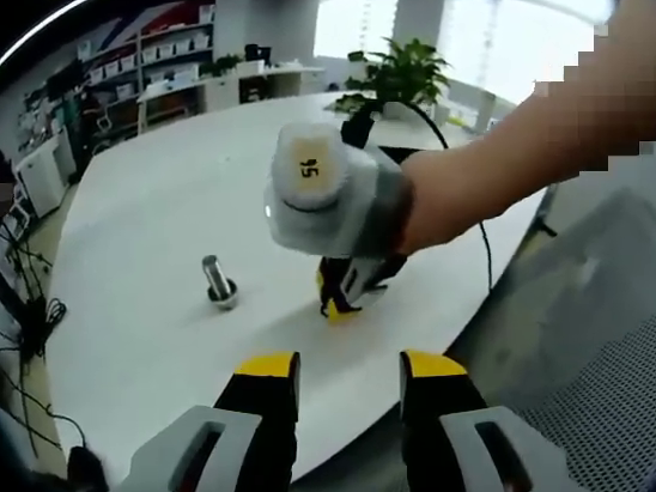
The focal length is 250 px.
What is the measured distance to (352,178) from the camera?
0.416 ft

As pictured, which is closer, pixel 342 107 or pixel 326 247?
pixel 326 247

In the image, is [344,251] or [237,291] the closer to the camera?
[344,251]

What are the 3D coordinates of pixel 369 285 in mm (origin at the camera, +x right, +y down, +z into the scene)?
(31, 30, 190)

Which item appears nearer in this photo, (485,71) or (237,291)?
(237,291)

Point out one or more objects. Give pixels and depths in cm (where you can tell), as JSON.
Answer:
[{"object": "mesh office chair", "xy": [618, 390]}, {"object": "stud", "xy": [219, 280], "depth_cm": 25.5}, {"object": "potted plant", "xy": [408, 68], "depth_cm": 74.1}]

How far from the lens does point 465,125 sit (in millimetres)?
968

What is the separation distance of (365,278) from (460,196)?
3.49 inches

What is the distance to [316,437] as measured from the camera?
0.600 feet

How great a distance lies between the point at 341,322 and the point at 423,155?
195 mm

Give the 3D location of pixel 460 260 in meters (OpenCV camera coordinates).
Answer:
(0.202, 0.023, 0.352)

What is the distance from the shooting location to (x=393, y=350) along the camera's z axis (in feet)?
0.821

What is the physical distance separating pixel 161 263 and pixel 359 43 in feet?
12.128

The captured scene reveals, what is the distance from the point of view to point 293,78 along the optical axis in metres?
2.660

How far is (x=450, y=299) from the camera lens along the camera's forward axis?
0.980 ft

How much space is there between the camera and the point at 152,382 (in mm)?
198

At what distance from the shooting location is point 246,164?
0.541 metres

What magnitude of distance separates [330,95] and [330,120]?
54.4 cm
